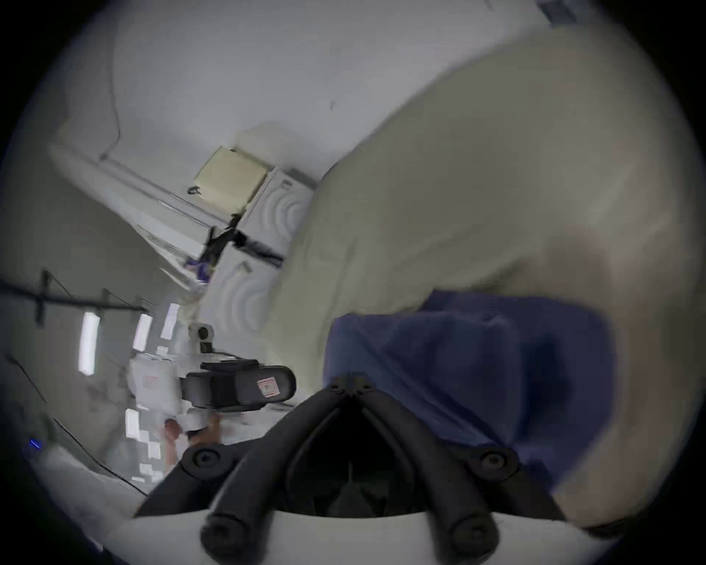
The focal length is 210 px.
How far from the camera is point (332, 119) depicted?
0.946 meters

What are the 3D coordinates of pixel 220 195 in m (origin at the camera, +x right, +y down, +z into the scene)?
(-0.919, -0.607, 1.175)

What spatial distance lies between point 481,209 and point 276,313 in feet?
2.367

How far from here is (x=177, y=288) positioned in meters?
3.030

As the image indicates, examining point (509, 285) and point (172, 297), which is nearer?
point (509, 285)

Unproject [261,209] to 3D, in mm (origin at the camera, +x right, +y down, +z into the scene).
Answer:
(-564, -456, 1161)

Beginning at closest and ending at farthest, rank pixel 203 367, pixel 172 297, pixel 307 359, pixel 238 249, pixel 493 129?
pixel 203 367 < pixel 493 129 < pixel 307 359 < pixel 238 249 < pixel 172 297

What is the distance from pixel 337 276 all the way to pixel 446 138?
1.107ft

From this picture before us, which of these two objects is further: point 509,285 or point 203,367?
point 203,367

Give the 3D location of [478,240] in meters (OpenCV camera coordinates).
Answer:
(0.121, -0.042, 0.176)

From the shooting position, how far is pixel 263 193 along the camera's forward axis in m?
1.184

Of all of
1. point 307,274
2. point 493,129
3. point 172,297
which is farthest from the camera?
point 172,297

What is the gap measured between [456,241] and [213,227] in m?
1.453

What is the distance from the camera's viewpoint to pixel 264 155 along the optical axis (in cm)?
131.4

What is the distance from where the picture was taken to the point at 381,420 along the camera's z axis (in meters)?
0.067

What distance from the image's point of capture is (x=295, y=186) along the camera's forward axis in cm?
131.7

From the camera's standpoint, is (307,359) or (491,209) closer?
(491,209)

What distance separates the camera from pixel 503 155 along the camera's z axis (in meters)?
0.177

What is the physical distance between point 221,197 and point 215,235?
1.027ft

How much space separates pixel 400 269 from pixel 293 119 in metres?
1.288

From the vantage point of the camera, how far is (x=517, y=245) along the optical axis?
139 mm

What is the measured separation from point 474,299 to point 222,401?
243 millimetres

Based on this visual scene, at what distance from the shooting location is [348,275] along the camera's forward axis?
0.371 m
